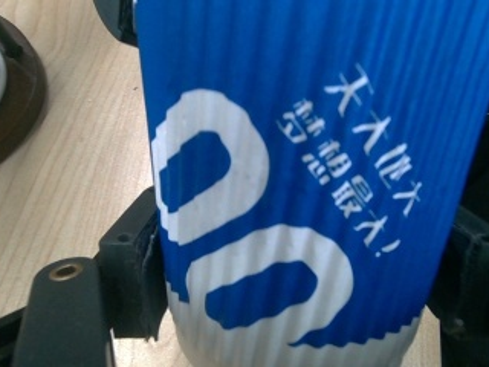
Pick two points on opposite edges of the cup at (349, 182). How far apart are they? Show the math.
Actual size ≈ 5.1 cm
Edge pixels: (155, 182), (462, 182)
Apparent size = 462 − 155 = 307 px
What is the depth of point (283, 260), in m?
0.054
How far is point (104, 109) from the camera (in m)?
0.176
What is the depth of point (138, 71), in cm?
18.7
